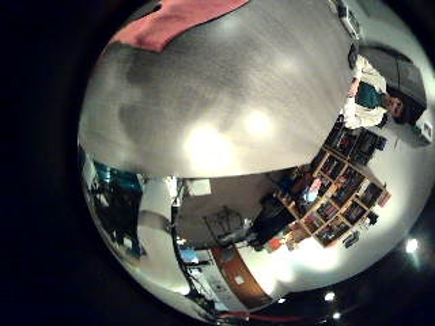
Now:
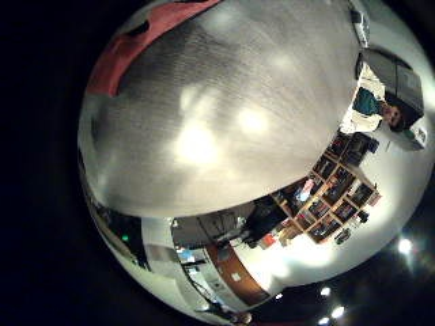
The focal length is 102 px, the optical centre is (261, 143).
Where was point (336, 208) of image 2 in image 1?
[345, 209]
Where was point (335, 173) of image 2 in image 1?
[343, 173]
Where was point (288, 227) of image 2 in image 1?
[296, 230]
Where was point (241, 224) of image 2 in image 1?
[247, 227]
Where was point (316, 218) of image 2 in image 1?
[324, 220]
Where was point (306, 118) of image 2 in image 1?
[297, 95]
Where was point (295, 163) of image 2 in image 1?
[294, 141]
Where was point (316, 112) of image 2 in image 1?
[306, 90]
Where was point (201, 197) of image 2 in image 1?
[205, 155]
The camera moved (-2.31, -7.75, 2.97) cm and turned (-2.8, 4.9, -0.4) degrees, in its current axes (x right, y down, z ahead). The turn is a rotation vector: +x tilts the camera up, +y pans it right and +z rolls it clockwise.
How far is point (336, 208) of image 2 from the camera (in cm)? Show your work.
Same point in image 1: (345, 209)
Lens distortion: too large to triangulate
Estimated depth ≈ 129.2 cm
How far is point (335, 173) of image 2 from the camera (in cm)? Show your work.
Same point in image 1: (343, 173)
Lens distortion: too large to triangulate
Estimated depth ≈ 147.9 cm
